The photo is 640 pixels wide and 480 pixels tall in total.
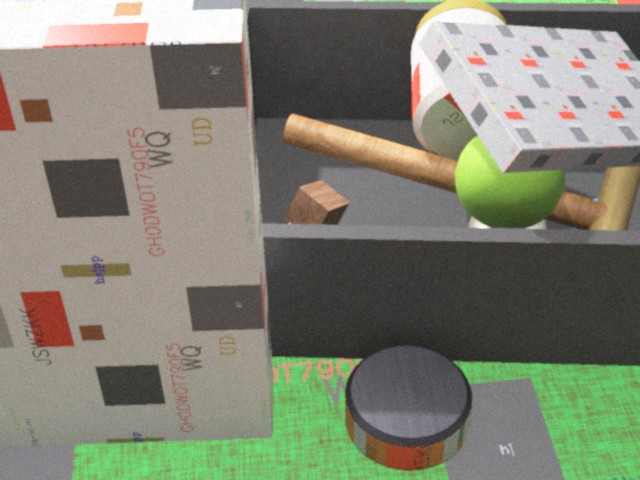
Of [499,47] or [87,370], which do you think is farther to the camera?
[499,47]

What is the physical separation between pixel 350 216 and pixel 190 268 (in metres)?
0.292

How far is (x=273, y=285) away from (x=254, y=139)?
15.0cm

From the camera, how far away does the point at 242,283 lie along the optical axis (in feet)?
1.967

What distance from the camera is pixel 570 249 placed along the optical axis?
2.195ft

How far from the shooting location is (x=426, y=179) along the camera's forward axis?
0.799 meters

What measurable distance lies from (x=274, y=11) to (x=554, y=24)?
240mm

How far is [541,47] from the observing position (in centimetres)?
75.6

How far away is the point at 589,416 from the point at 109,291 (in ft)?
1.117

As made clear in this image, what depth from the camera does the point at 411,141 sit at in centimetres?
93.5

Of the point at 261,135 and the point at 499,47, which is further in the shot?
the point at 261,135

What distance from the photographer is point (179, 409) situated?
2.226 ft

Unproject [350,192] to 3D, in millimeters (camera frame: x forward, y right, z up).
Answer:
(885, 26, 41)

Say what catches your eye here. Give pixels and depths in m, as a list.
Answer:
- can [407, 407]: 0.677 m
- box [542, 93]: 0.714 m

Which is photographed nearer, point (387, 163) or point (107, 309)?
point (107, 309)

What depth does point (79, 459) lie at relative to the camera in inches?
27.31

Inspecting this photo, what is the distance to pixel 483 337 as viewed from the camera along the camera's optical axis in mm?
731

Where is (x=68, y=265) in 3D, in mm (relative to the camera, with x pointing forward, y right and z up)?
(586, -143, -14)
